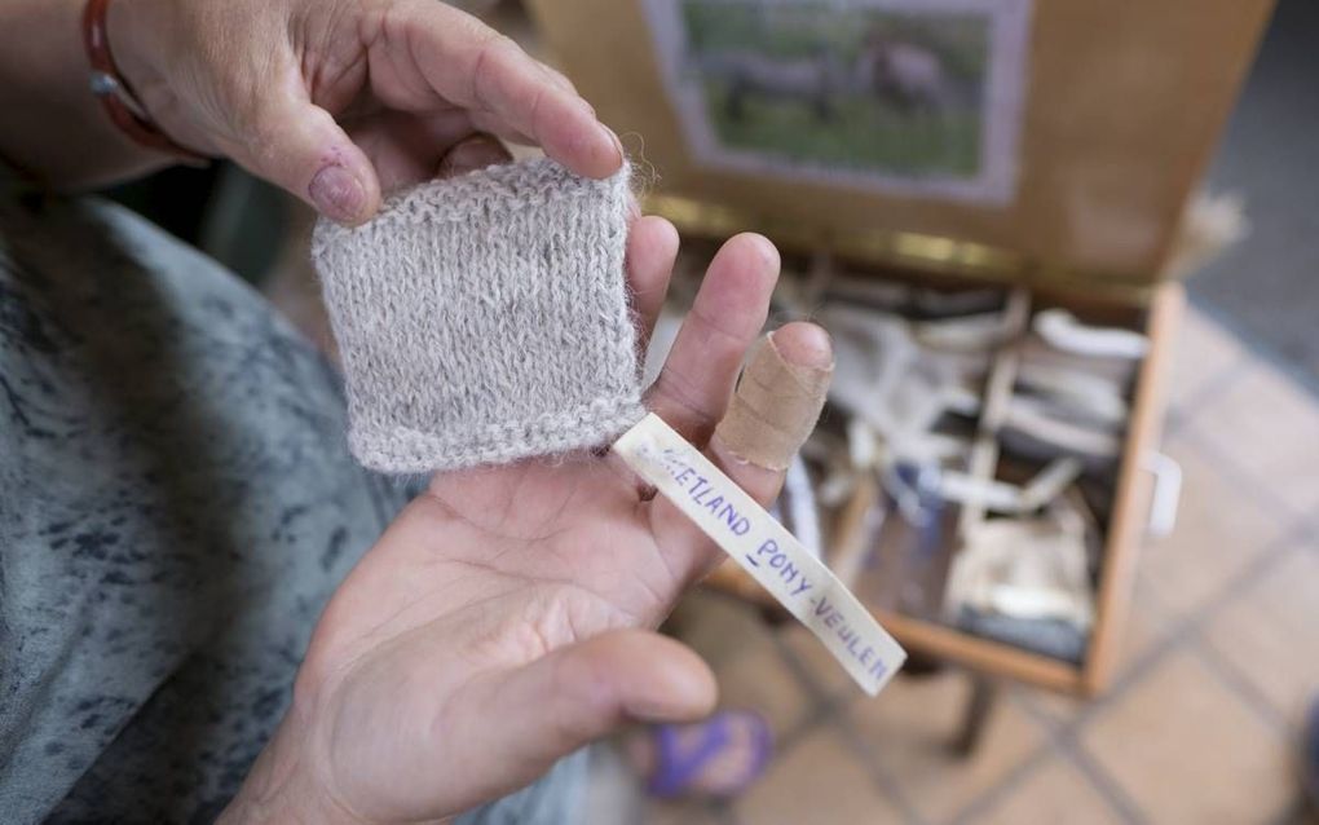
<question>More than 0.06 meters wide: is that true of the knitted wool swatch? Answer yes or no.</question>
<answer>Yes.</answer>
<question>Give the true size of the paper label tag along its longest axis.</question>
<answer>Approximately 0.087 meters.</answer>
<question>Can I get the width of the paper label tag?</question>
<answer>Approximately 0.014 meters.</answer>
